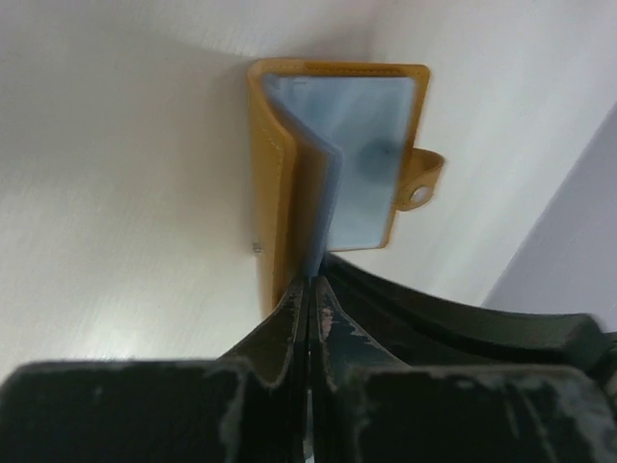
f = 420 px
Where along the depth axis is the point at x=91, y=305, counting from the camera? approximately 170 millimetres
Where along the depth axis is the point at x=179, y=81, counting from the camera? approximately 146 millimetres
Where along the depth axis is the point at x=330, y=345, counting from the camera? approximately 83 millimetres
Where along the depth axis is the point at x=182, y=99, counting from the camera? approximately 150 millimetres
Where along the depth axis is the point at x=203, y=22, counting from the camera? approximately 140 millimetres
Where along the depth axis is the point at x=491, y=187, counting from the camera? approximately 379 millimetres
